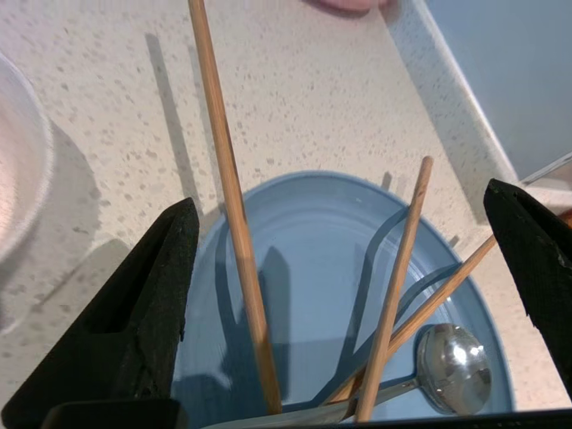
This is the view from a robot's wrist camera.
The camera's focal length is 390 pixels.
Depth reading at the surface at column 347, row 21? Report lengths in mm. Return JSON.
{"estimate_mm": 390}
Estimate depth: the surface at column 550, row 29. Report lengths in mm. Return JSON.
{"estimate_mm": 297}
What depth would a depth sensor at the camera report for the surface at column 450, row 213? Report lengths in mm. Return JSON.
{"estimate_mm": 318}
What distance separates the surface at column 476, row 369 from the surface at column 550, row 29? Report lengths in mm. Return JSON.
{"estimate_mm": 275}
